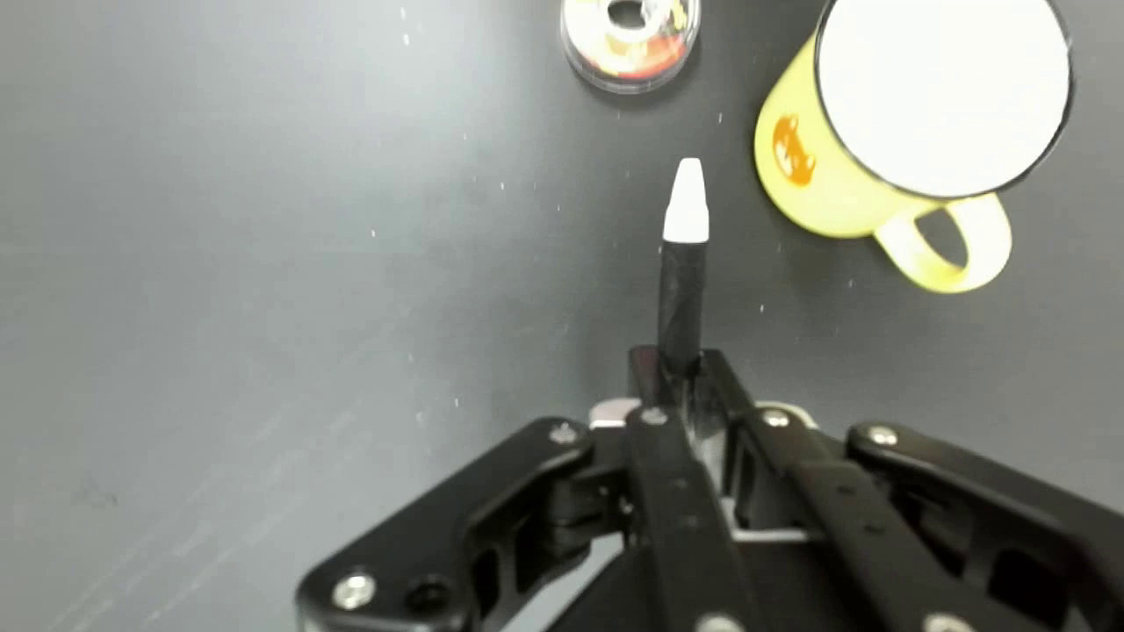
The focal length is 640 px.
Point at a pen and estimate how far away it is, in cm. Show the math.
Location: (683, 290)
Edge pixels: (660, 267), (705, 270)
Apparent size = sqrt((705 - 660)^2 + (270 - 267)^2) = 45 px
True size: about 1.1 cm
Depth = focal length * true size / apparent size = 640 * 1.1 / 45 = 15.6 cm
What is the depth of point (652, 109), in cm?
31.6
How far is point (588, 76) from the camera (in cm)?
31.3
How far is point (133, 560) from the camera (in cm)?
28.8
